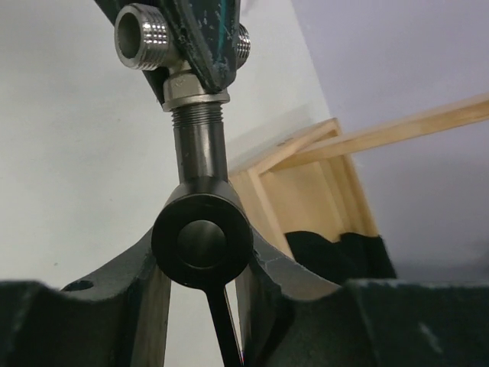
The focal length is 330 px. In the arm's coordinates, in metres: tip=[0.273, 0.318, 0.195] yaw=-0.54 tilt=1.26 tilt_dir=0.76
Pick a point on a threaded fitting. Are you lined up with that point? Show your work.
Threaded fitting: at (146, 49)
Spot straight below the gripper: (68, 247)
Error right in the image ≈ -0.051 m, after correcting for the viewing angle (in raw pixels, the point is right of the landing spot)
Error up in the image ≈ 0.045 m
Image right, in the arm's axes = (cos(yaw), sin(yaw)) = (cos(-0.54), sin(-0.54)) = (0.858, -0.514)
Image up, in the arm's axes = (-sin(yaw), cos(yaw)) = (0.514, 0.858)
Move = error right × image right + error up × image up = -0.051 × (0.858, -0.514) + 0.045 × (0.514, 0.858) = (-0.021, 0.065) m
Target = tip + move = (0.273, 0.318) + (-0.021, 0.065) = (0.252, 0.383) m
Distance to move = √((-0.021)² + 0.065²) = 0.068 m
Lined up (within 0.02 m)? 0.068 ≥ 0.02, so no
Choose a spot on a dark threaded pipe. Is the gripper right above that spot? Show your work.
Dark threaded pipe: at (197, 120)
Spot straight below the gripper: (68, 247)
Error right in the image ≈ -0.027 m, after correcting for the viewing angle (in raw pixels, the point is right of the landing spot)
Error up in the image ≈ 0.029 m
Image right, in the arm's axes = (cos(yaw), sin(yaw)) = (cos(-0.54), sin(-0.54)) = (0.858, -0.514)
Image up, in the arm's axes = (-sin(yaw), cos(yaw)) = (0.514, 0.858)
Move = error right × image right + error up × image up = -0.027 × (0.858, -0.514) + 0.029 × (0.514, 0.858) = (-0.008, 0.039) m
Target = tip + move = (0.273, 0.318) + (-0.008, 0.039) = (0.265, 0.357) m
Distance to move = √((-0.008)² + 0.039²) = 0.040 m
Lined up (within 0.02 m)? 0.040 ≥ 0.02, so no
